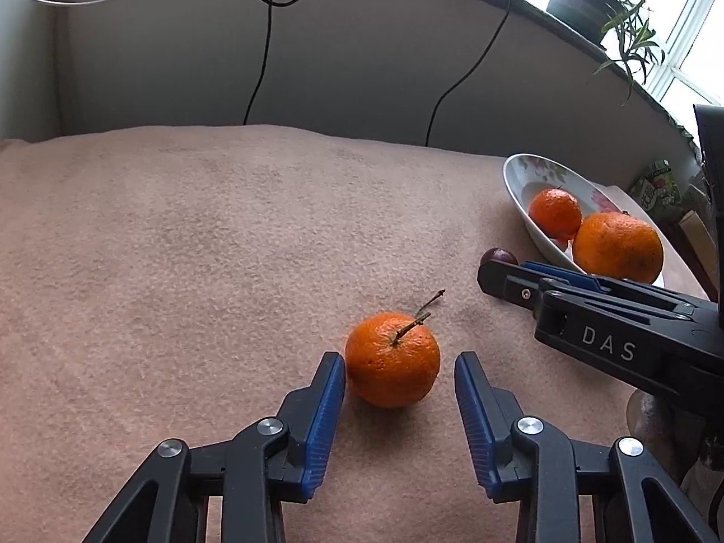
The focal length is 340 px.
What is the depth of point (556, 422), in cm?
15.0
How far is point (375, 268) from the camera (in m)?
0.18
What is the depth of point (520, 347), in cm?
17.9
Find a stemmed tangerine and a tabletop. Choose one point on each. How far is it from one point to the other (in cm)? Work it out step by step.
Stemmed tangerine: at (393, 360), depth ≈ 11.8 cm
Tabletop: at (183, 263), depth ≈ 14.1 cm
Gap across the image ≈ 10.6 cm
Depth gap = 14.1 - 11.8 = 2.3 cm
Distance = √(gap across the image² + depth gap²) = √(10.6² + 2.3²) = 10.8 cm
